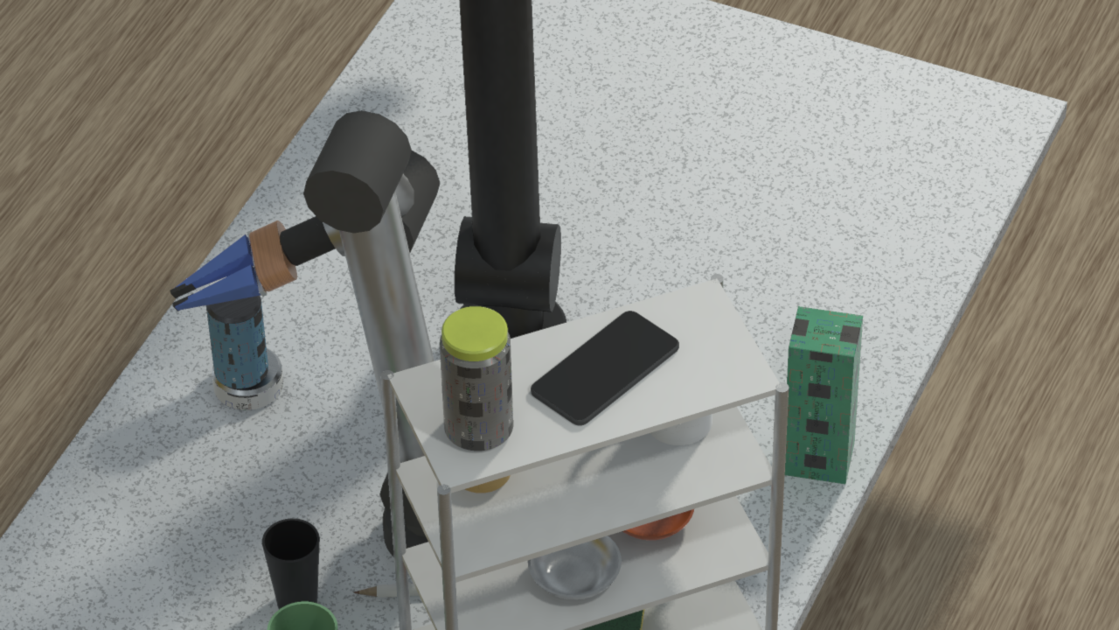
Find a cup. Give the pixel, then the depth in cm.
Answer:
(293, 560), 401.9 cm

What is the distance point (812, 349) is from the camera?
160.78 inches

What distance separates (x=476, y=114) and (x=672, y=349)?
446 mm

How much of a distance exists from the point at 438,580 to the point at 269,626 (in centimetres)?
19.4

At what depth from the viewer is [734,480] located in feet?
12.628

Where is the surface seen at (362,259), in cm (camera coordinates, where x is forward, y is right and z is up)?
(383.4, -21.2, 6.0)

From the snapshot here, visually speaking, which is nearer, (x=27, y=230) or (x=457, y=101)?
(x=457, y=101)

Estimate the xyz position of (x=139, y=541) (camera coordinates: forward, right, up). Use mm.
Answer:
(4189, -493, -265)

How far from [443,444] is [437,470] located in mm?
35

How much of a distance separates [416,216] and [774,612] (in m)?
0.599

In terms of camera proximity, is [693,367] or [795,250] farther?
[795,250]

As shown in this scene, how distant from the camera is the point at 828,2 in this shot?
5881 mm

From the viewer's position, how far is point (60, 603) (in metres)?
4.125

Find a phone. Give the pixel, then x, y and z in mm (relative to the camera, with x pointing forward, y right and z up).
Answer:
(604, 367), at (3760, 47, -56)

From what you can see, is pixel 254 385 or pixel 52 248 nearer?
pixel 254 385

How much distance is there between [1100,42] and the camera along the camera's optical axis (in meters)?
5.802

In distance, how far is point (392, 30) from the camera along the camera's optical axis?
15.783 ft

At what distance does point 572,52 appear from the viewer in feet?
15.661

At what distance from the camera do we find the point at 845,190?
4.583 m
